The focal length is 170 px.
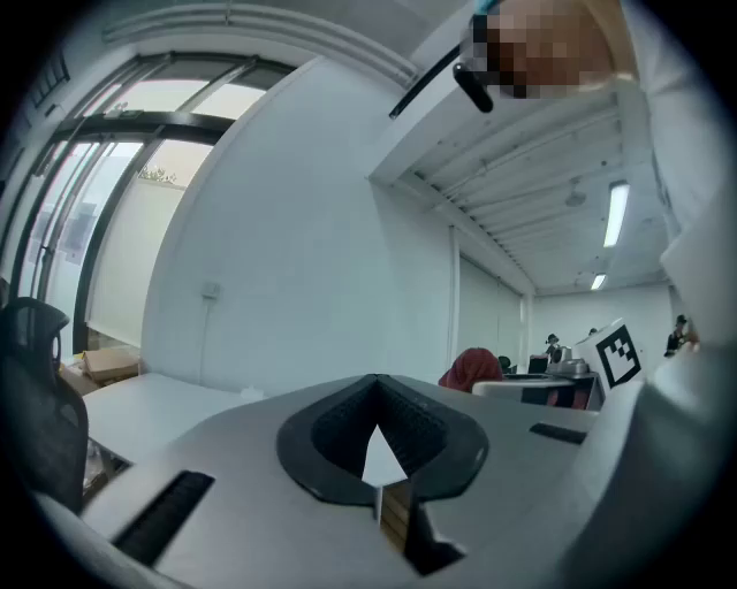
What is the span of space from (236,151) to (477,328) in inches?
121.77

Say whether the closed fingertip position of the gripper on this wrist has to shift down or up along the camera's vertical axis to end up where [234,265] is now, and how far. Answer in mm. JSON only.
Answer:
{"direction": "up", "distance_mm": 195}

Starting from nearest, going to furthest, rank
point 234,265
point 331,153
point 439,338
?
point 234,265 < point 331,153 < point 439,338

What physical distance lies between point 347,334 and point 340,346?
0.087 meters

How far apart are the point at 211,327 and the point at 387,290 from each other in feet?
3.572

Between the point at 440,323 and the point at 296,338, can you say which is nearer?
the point at 296,338

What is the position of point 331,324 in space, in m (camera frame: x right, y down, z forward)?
(-0.229, 0.193, 0.996)

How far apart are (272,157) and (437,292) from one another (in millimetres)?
1681

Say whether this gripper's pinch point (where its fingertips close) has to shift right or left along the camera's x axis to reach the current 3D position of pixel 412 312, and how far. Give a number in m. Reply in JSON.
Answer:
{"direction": "right", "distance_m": 0.329}

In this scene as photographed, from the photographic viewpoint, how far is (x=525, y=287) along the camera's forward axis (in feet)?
10.303

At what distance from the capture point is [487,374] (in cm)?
15.6

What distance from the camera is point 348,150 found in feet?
3.960

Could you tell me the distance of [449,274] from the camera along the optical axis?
1.677 meters

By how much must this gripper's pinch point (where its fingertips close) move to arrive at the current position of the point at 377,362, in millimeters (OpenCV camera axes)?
(39, 423, 1005)

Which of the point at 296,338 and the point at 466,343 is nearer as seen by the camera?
the point at 296,338

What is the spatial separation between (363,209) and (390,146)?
1.725 feet

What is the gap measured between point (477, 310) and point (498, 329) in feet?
2.848

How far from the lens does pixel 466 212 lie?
179.2cm

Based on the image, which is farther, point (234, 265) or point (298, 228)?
point (298, 228)

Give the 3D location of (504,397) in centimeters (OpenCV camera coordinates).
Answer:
(13.3, 10.4, 13.0)

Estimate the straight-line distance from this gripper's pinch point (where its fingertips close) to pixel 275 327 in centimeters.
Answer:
90.2

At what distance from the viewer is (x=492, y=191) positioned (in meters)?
1.407

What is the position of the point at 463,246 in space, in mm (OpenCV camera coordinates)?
(1247, -608, 2122)

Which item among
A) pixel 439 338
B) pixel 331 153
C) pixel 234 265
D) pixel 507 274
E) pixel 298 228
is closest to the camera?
pixel 234 265

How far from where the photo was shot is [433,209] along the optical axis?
5.210ft

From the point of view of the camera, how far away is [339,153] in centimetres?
115.7

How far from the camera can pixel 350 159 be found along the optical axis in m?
1.209
